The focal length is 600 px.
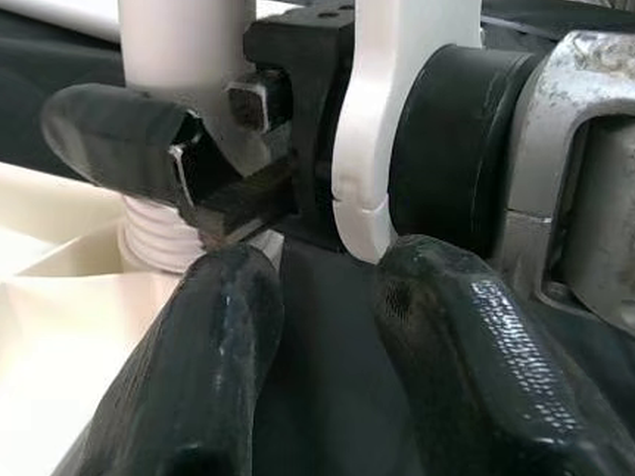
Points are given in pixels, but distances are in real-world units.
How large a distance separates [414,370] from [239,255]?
2.9 cm

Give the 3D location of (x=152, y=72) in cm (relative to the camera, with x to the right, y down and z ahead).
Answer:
(-4.2, -4.1, 14.8)

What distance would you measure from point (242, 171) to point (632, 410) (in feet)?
0.495

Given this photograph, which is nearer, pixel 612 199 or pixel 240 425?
pixel 240 425

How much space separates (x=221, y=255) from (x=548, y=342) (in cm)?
4.5

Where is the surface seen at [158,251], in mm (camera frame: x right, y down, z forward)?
(-47, 4, 174)

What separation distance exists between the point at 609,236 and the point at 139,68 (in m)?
0.113

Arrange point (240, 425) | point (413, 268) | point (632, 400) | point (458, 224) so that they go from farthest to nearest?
point (632, 400) → point (458, 224) → point (413, 268) → point (240, 425)

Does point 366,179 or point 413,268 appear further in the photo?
point 366,179

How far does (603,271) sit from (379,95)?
5.2cm

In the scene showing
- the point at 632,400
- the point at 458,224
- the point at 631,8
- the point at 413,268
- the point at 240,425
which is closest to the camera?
the point at 240,425

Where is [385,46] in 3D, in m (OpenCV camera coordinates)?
(0.013, -0.037, 0.117)

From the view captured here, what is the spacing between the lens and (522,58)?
4.45 inches

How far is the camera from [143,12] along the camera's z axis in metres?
0.142

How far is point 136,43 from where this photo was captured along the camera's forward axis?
0.482 feet

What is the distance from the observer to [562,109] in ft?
0.319

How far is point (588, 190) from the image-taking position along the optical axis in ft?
0.346

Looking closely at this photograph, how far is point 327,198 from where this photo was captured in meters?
0.128

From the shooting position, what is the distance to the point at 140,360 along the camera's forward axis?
0.220 ft

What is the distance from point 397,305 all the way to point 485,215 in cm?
3.9

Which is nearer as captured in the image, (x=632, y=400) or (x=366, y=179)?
(x=366, y=179)

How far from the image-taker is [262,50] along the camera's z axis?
5.28 inches

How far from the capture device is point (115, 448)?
58 millimetres
